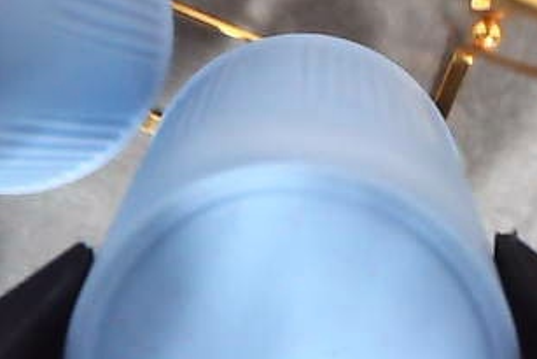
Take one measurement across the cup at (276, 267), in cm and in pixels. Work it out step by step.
Real span ≈ 4.6 cm
Edge pixels: (95, 267), (492, 267)
Span in the image = 492 − 95 = 397 px
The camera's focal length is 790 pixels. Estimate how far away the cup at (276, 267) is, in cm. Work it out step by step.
Distance from the camera = focal length × real span / span in the image = 790 × 4.6 / 397 = 9.2 cm
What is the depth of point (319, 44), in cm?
14.0
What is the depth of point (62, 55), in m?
0.136
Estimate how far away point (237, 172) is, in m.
0.091
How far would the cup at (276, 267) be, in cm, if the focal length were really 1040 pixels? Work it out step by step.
Distance from the camera = focal length × real span / span in the image = 1040 × 4.6 / 397 = 12.1 cm
